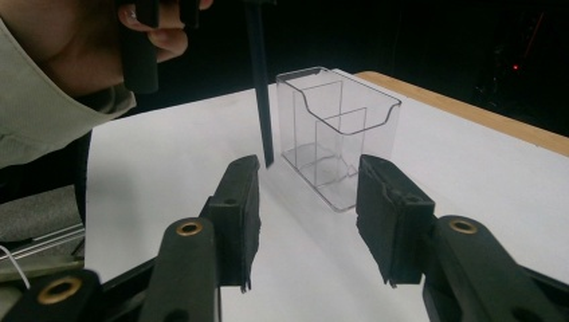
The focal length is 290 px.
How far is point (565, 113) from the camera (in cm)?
135.2
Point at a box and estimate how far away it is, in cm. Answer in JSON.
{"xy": [340, 134], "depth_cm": 23.6}
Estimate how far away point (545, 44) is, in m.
1.533
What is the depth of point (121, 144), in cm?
40.8
